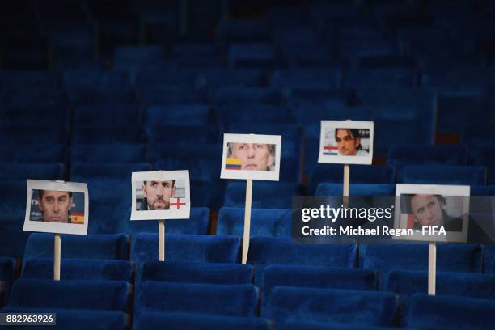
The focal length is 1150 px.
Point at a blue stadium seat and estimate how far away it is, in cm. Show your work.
Position in the image: (332, 306)
Opposite edges: (268, 302), (396, 309)
Apparent size = √((396 - 268)² + (309 - 302)²) = 128 px
Physical size ≈ 53.9 cm
Depth = focal length × physical size / apparent size = 1150 × 53.9 / 128 = 484.3 cm
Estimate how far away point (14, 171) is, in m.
6.797
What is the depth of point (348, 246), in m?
5.498
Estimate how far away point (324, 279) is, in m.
5.132
